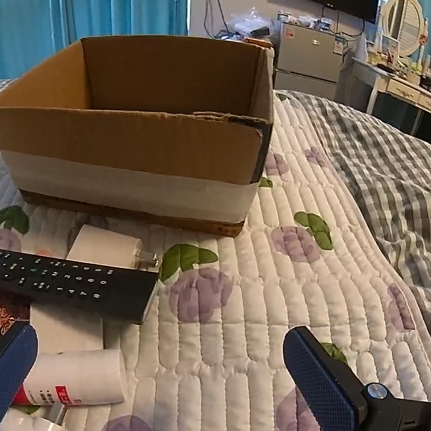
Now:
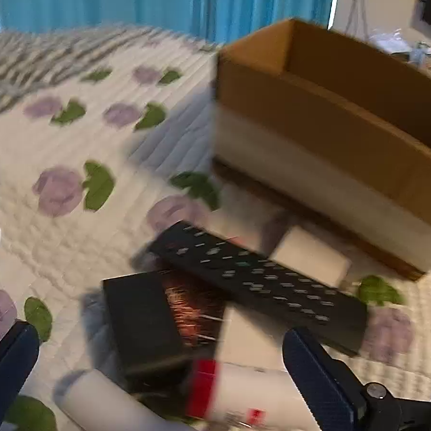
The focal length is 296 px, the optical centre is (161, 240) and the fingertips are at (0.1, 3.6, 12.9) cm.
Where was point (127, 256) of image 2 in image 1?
out of view
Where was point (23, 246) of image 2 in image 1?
out of view
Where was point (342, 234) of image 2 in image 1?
[141, 217]
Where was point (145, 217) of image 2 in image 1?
out of view
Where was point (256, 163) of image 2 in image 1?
[42, 183]
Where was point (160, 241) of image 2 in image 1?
out of view
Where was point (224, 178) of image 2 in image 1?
[33, 203]
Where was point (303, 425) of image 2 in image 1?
[118, 396]
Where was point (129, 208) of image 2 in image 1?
out of view
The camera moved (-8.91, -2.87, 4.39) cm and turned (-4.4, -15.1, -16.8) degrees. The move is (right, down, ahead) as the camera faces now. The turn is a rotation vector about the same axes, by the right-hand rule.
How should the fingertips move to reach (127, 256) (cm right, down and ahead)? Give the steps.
Match in image 1: out of view, so can't triangulate
Depth ≈ 21.4 cm
Right of the camera = (x − centre x) × depth ÷ focal length = (127 − 161) × 21.4 ÷ 296 = -2.5 cm
Down from the camera = (y − centre y) × depth ÷ focal length = (256 − 240) × 21.4 ÷ 296 = 1.2 cm
Offset = (right, down, depth) − fingertips = (-2.5, 1.2, 21.4) − (0.1, 3.6, 12.9) = (-2.6, -2.4, 8.5) cm
Would the fingertips close on that exact spot? no
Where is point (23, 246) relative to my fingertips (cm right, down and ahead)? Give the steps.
Match in image 1: out of view, so can't triangulate
Depth ≈ 20.4 cm
Right of the camera ≈ -10.3 cm
Down from the camera ≈ 0.4 cm
Offset = (right, down, depth) − fingertips = (-10.3, 0.4, 20.4) − (0.1, 3.6, 12.9) = (-10.4, -3.2, 7.5) cm
Would the fingertips close on that exact spot? no
